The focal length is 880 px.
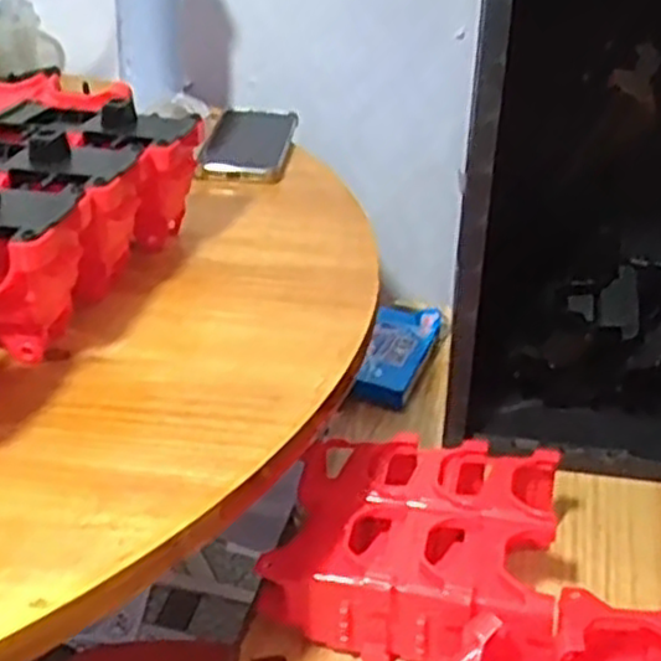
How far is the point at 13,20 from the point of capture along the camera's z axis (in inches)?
39.43

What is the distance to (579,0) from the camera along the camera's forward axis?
2.625 feet

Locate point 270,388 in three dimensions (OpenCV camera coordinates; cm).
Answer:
(-3.4, 3.3, 50.5)

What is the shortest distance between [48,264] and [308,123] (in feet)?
1.992

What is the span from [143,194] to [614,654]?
16.42 inches

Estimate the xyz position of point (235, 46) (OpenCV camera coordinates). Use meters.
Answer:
(-0.110, -0.326, 0.996)

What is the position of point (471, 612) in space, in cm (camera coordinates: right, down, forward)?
(8.2, 16.2, 51.6)

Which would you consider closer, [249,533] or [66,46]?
[66,46]

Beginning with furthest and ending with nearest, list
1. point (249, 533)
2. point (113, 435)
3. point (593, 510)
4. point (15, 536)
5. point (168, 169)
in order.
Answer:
point (249, 533), point (593, 510), point (168, 169), point (113, 435), point (15, 536)

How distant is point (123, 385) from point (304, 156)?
41.6cm

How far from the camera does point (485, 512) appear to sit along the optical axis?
575mm

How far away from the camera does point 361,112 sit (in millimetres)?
1023

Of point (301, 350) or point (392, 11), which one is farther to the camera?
point (392, 11)

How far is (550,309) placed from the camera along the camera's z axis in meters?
0.747

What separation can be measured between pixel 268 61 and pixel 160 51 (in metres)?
0.172

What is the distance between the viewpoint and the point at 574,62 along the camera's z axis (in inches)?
34.59

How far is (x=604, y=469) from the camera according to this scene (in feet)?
2.360

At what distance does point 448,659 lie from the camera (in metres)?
0.537

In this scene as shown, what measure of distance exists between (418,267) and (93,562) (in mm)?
730

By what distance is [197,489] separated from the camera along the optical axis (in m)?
0.429

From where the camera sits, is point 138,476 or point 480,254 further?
point 480,254

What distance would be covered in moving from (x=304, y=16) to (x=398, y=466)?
0.581 meters

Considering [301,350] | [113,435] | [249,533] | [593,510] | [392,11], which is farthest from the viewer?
[249,533]
